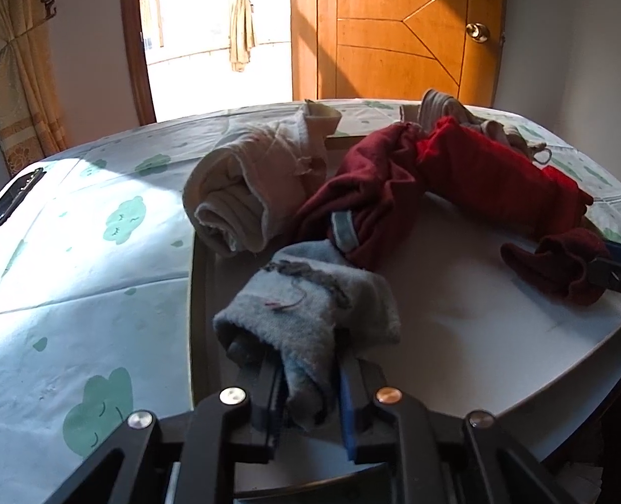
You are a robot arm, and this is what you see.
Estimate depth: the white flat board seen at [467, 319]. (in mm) 153 mm or so.
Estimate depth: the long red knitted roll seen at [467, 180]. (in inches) Estimated at 7.7 in.
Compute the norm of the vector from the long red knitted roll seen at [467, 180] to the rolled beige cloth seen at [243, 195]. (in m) Approximately 0.154 m.
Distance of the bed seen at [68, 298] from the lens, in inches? Roughly 6.3 in from the viewpoint.
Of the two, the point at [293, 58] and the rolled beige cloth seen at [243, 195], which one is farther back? The point at [293, 58] is farther.
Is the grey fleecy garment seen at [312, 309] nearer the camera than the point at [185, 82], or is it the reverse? Closer: the grey fleecy garment seen at [312, 309]
